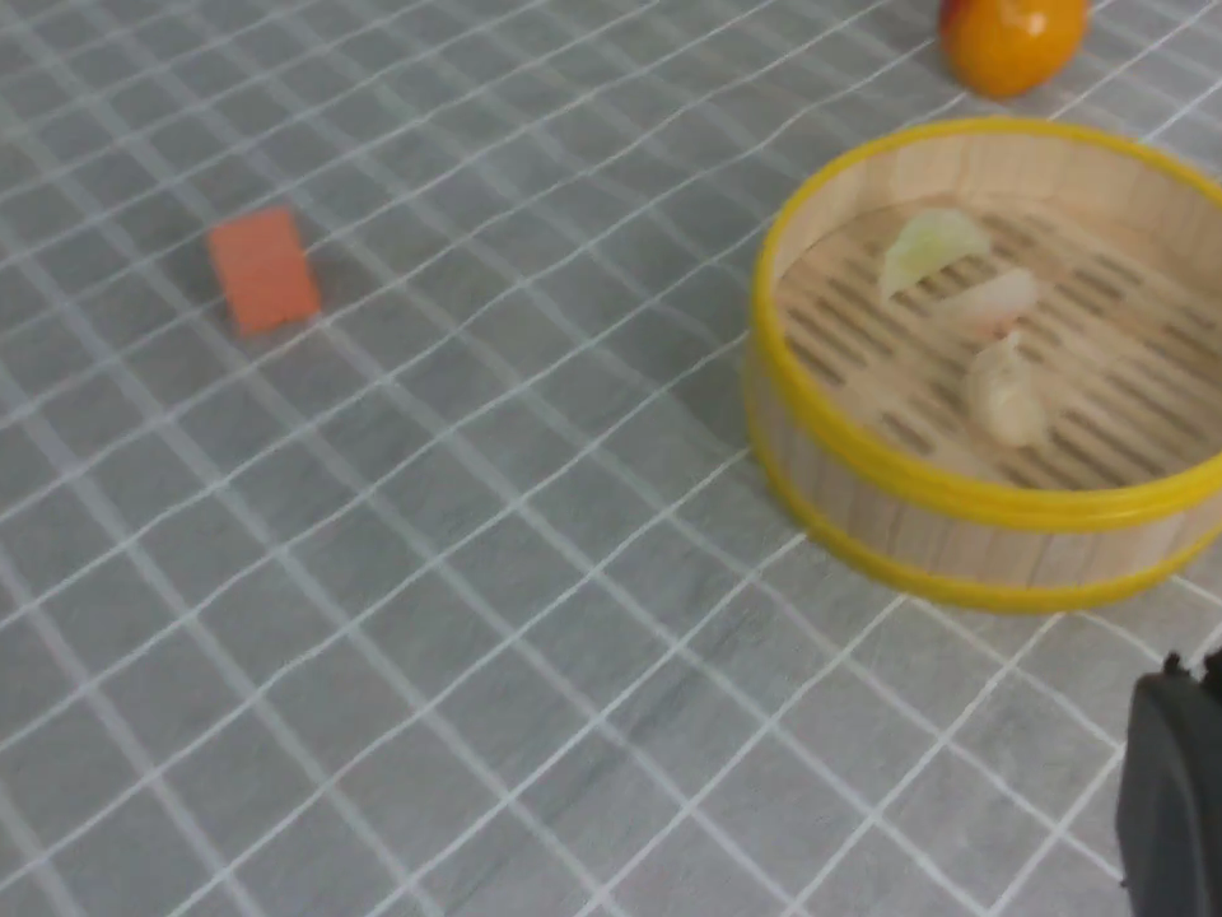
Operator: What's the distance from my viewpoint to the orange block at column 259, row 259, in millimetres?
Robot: 543 mm
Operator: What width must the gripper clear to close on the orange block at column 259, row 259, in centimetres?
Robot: 3.9 cm
